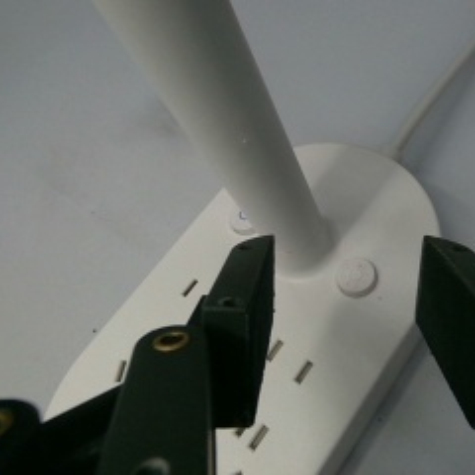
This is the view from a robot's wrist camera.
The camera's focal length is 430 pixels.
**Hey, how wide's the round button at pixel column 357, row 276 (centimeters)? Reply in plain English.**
The round button at pixel column 357, row 276 measures 1.4 centimeters across.

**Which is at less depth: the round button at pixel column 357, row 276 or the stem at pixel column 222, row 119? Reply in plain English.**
When the round button at pixel column 357, row 276 and the stem at pixel column 222, row 119 are compared by distance to the camera, the closer is the stem.

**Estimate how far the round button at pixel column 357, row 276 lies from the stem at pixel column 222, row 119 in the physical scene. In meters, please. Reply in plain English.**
The straight-line distance between the stem at pixel column 222, row 119 and the round button at pixel column 357, row 276 is 0.076 meters.

